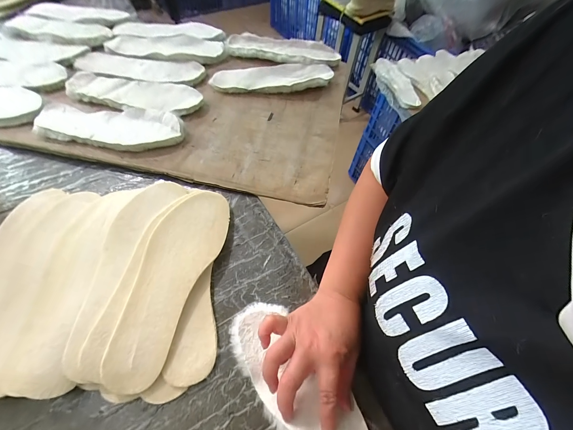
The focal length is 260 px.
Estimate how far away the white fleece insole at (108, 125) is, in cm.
47.2
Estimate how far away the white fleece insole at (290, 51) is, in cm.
62.9
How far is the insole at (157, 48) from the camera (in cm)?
60.2
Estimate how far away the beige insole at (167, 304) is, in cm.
34.8
